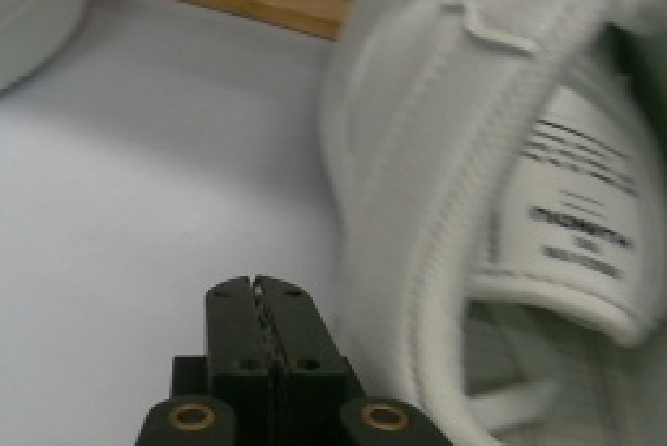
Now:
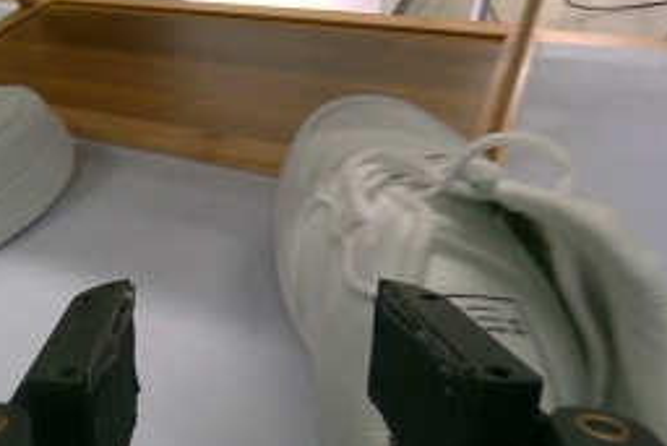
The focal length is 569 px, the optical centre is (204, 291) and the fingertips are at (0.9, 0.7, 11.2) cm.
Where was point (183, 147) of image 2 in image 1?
out of view
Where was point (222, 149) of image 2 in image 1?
out of view
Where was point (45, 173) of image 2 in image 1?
[51, 8]
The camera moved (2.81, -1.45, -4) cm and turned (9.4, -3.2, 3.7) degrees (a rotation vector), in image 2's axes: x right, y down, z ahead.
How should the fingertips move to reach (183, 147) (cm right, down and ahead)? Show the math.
Match in image 1: out of view, so can't triangulate
Depth ≈ 35.0 cm
Right of the camera = (x - centre x) * depth / focal length = (183 - 204) * 35.0 / 569 = -1.3 cm
Down from the camera = (y - centre y) * depth / focal length = (147 - 291) * 35.0 / 569 = -8.9 cm
Offset = (right, down, depth) - fingertips = (-1.3, -8.9, 35.0) - (0.9, 0.7, 11.2) = (-2.2, -9.6, 23.8) cm
If I closed now, would that point be between the fingertips? no
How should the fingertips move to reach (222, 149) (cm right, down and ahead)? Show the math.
Match in image 1: out of view, so can't triangulate
Depth ≈ 34.2 cm
Right of the camera = (x - centre x) * depth / focal length = (222 - 204) * 34.2 / 569 = 1.1 cm
Down from the camera = (y - centre y) * depth / focal length = (149 - 291) * 34.2 / 569 = -8.5 cm
Offset = (right, down, depth) - fingertips = (1.1, -8.5, 34.2) - (0.9, 0.7, 11.2) = (0.2, -9.2, 23.0) cm
If I closed now, would that point be between the fingertips? no
